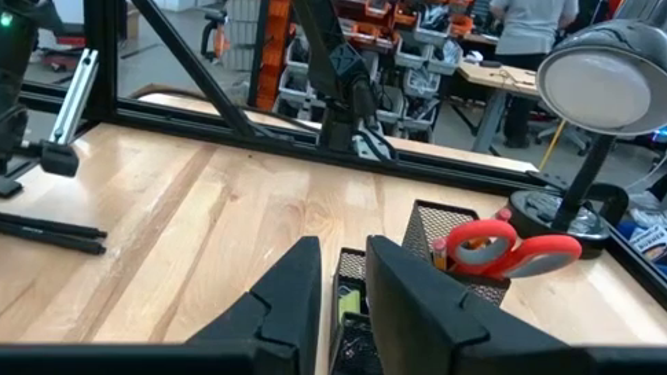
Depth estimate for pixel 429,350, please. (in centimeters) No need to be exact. 7
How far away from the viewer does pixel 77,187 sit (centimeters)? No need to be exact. 47
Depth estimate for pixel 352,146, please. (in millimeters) 676
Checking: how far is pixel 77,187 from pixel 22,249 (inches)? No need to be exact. 5
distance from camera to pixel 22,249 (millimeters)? 362
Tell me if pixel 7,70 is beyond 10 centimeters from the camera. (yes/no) yes
